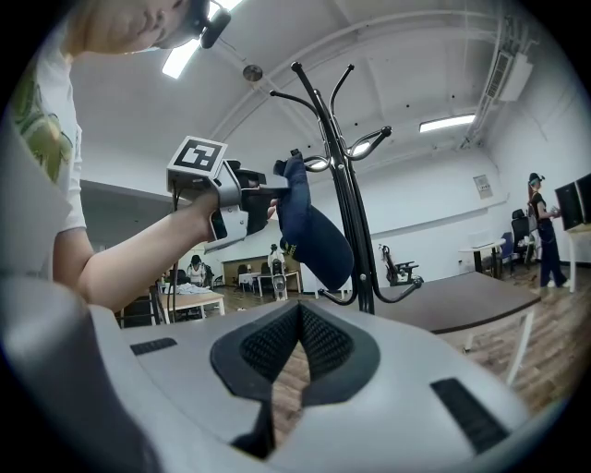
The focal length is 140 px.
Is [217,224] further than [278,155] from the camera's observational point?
No

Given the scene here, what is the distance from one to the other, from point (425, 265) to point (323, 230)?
3.67m

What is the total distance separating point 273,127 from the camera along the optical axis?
2.10 metres

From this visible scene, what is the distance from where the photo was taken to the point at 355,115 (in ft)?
6.33

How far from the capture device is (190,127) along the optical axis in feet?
5.47

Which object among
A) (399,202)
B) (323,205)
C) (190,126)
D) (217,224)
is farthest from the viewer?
(323,205)

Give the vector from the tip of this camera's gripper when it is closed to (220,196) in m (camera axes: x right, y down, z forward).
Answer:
(-0.084, -0.097, 0.043)

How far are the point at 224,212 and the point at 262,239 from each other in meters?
4.74

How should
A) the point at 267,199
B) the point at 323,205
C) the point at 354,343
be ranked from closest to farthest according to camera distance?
1. the point at 354,343
2. the point at 267,199
3. the point at 323,205

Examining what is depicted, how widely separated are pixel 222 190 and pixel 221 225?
44mm

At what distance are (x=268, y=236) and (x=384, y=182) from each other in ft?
12.32

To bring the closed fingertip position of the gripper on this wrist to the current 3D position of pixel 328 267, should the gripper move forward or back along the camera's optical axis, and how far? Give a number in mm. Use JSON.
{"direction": "forward", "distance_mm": 117}

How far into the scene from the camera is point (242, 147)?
2.42m

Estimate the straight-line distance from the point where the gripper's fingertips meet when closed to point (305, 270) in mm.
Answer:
3982

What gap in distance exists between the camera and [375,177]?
3018mm

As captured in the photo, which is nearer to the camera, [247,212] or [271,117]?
[247,212]

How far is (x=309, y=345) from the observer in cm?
8.6

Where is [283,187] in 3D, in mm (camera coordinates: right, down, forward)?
(-25, -77, 229)

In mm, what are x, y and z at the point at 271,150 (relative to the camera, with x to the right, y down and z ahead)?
(-565, -1771, 2669)

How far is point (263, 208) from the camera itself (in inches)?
9.25

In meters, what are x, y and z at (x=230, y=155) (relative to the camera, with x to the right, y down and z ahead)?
(-1.408, -1.634, 2.531)

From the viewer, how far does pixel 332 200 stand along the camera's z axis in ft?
12.15

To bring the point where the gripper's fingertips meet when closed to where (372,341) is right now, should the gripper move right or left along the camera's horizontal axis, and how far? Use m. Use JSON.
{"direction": "right", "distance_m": 0.043}

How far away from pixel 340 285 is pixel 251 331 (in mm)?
199

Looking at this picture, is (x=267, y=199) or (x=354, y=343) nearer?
(x=354, y=343)

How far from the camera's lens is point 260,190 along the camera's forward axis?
8.06 inches

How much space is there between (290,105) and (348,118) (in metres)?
1.08
